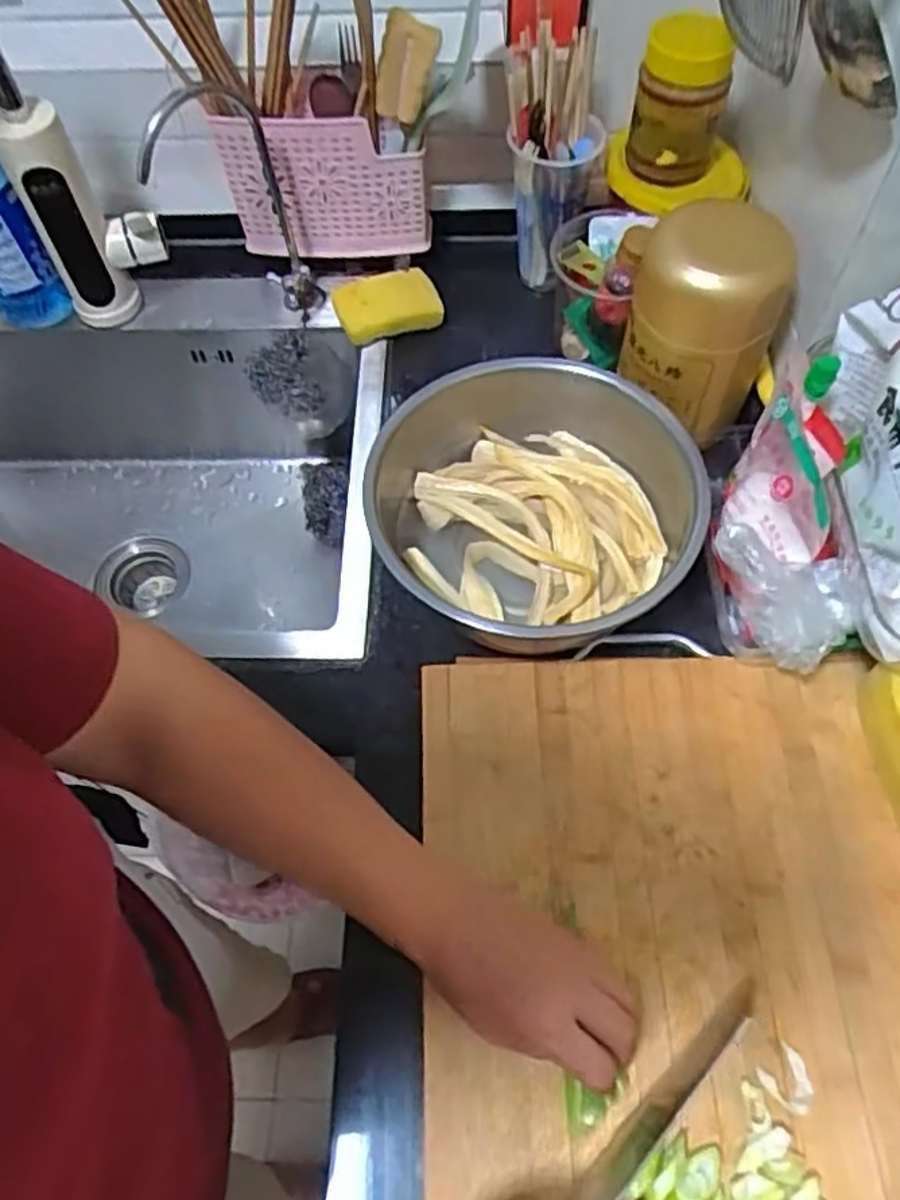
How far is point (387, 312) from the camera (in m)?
0.775
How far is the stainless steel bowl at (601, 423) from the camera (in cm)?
62.1
